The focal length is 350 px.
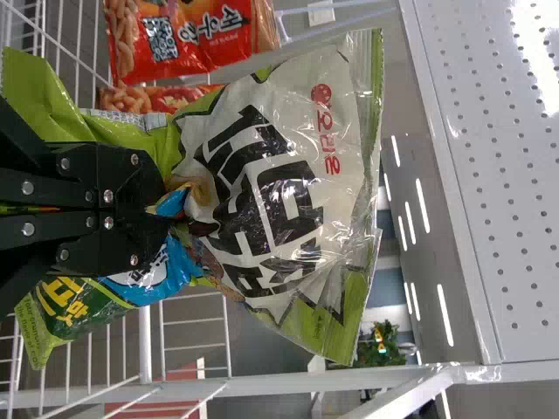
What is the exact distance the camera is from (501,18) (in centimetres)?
37.0

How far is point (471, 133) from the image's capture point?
1.150 feet

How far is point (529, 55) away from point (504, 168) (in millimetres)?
129

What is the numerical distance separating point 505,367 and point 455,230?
12.8cm

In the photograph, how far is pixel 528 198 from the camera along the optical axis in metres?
0.327

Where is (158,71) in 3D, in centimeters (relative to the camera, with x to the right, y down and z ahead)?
(-15.0, -16.5, 41.2)

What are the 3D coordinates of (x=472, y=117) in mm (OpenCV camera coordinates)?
(196, -94, 354)

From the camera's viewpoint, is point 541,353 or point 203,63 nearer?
point 541,353

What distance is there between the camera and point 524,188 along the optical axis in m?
0.330

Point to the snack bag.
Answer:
[271, 192]

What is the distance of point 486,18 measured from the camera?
1.225 feet

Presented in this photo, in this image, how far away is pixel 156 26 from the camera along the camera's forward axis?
401mm

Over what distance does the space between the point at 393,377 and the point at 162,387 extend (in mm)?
237

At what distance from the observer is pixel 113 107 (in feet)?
1.169

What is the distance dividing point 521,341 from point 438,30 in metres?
0.330

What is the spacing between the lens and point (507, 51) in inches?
14.23
